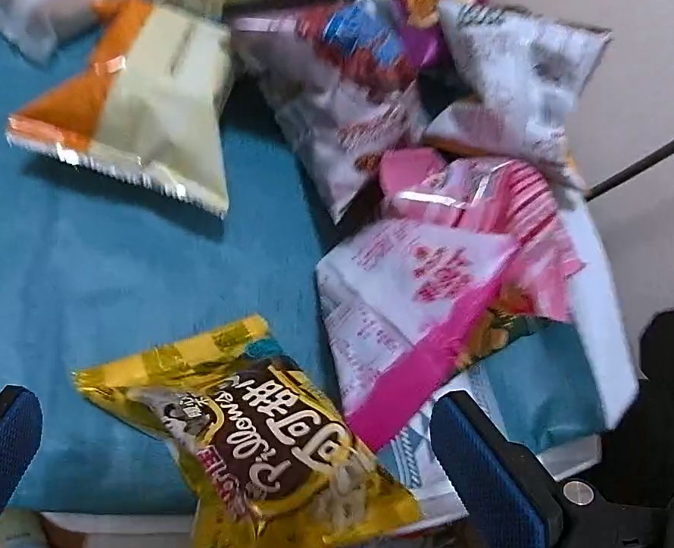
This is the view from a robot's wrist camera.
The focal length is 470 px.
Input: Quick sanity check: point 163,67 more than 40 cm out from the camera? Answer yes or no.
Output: No
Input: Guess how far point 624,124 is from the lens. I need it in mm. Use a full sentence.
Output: Looking through the camera, point 624,124 is about 727 mm away.
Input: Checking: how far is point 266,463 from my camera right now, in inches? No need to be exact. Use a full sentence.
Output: Relative to the camera, point 266,463 sits at a depth of 5 in.
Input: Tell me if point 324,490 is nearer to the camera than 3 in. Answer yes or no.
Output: No
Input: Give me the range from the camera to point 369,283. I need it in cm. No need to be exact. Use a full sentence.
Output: Point 369,283 sits 22 cm from the camera.
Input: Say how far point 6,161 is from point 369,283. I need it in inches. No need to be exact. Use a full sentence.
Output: distance from point 6,161 to point 369,283 is roughly 8 in
